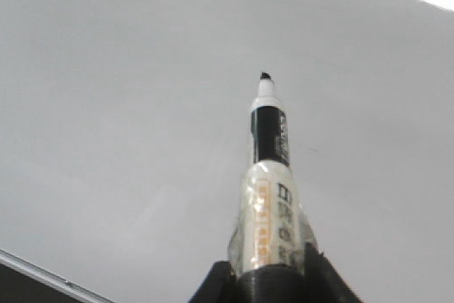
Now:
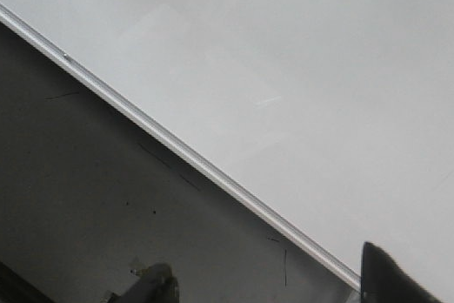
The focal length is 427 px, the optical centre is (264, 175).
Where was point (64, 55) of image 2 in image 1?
[66, 282]
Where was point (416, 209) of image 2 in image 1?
out of view
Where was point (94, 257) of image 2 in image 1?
out of view
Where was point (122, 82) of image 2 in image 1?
[121, 292]
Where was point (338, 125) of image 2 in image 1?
hidden
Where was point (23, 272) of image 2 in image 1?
out of view
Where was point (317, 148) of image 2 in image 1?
out of view
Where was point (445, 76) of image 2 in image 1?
[411, 218]
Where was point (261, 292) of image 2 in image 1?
out of view
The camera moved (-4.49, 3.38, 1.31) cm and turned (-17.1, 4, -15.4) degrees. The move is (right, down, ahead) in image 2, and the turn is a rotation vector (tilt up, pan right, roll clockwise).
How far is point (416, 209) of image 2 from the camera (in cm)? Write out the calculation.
Match in image 1: out of view, so can't triangulate
Estimated depth ≈ 39.0 cm
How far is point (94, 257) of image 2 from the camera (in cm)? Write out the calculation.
Match in image 1: out of view, so can't triangulate
Estimated depth ≈ 102.8 cm
